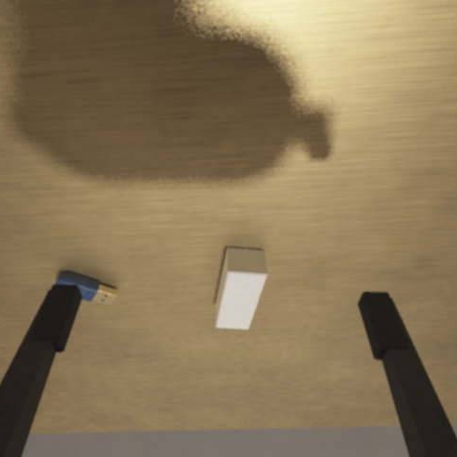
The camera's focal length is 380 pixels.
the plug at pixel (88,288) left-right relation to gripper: Left.
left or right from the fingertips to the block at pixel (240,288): Right.
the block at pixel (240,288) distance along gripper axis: 5.6 cm.
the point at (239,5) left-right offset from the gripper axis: Right: 0.5 cm.
